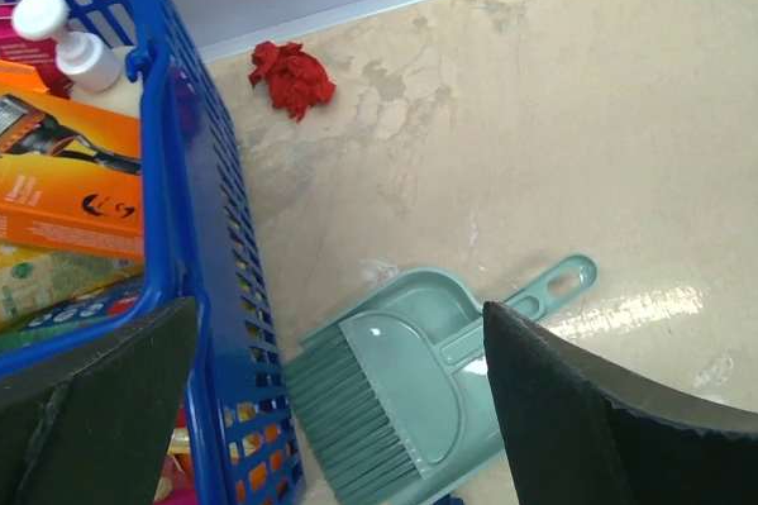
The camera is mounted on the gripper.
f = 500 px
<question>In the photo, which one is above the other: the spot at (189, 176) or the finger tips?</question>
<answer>the spot at (189, 176)</answer>
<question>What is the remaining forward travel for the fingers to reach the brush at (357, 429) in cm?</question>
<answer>4.6</answer>
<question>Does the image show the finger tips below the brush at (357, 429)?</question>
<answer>no</answer>
